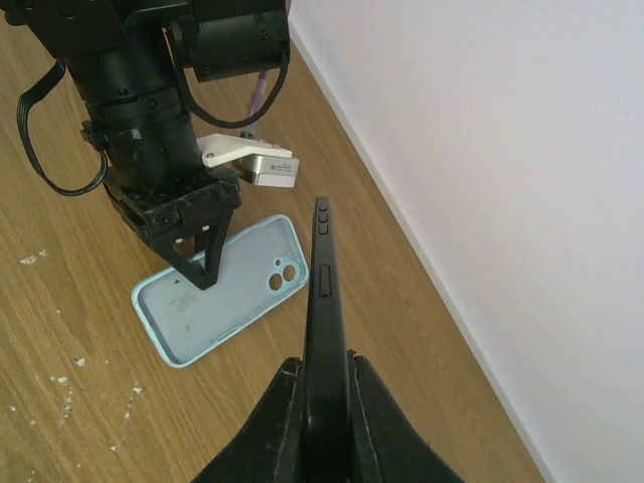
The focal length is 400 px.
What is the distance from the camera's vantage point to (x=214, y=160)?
0.882ft

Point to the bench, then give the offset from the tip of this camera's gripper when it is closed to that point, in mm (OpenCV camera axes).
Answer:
(91, 342), offset (-173, 41, 193)

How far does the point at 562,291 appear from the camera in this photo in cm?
43.2

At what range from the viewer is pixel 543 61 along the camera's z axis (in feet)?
1.196

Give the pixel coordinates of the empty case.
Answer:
(216, 297)

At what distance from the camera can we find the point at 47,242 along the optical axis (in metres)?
0.297

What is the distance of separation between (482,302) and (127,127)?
453 mm

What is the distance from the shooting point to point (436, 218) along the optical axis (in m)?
0.514

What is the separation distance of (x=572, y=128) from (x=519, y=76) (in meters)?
0.071

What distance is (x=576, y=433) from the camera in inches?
19.21

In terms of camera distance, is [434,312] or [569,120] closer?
[569,120]

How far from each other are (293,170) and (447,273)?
1.015 feet

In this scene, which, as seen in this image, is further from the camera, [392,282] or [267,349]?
[392,282]

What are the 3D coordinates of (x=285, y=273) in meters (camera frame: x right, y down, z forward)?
(-0.038, 0.030, 0.389)

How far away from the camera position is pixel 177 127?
243mm

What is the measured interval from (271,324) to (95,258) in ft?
0.525

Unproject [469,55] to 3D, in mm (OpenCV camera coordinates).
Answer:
(153, -196, 409)

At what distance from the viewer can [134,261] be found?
12.85 inches

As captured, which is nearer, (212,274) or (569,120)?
(212,274)
